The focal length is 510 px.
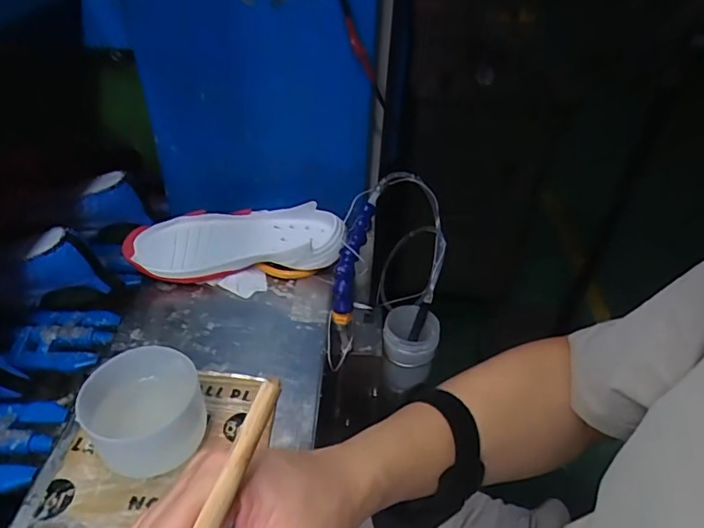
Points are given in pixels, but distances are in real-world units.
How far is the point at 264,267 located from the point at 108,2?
35.8cm

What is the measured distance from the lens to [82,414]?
15.79 inches

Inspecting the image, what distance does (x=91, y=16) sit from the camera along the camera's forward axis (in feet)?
1.962

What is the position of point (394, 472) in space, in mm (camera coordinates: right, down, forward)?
(25, 119, 289)

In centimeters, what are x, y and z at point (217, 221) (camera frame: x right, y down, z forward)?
(-18.4, -5.8, 69.3)

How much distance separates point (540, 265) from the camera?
1.461m

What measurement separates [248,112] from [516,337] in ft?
4.073

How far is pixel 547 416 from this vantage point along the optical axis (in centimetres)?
35.9

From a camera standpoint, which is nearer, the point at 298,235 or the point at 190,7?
the point at 190,7

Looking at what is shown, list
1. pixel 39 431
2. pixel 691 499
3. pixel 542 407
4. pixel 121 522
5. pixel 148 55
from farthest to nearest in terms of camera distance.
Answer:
pixel 148 55 → pixel 39 431 → pixel 121 522 → pixel 542 407 → pixel 691 499

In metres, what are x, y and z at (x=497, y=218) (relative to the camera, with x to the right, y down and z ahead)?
(0.372, -0.117, 1.294)

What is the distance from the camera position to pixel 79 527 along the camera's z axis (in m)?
0.399

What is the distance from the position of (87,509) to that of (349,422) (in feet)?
1.292

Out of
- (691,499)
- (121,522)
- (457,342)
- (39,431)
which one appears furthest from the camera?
(457,342)

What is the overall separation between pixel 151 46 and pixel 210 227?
232mm

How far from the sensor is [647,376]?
0.287 metres

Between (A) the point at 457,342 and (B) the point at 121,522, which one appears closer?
(B) the point at 121,522

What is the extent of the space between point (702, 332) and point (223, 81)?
0.594m

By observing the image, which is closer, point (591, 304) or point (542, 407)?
point (542, 407)

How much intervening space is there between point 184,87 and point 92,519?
0.495 meters

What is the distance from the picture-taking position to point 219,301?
0.627m

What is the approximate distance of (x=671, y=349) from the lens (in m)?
0.277

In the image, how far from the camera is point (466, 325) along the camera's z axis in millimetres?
1568
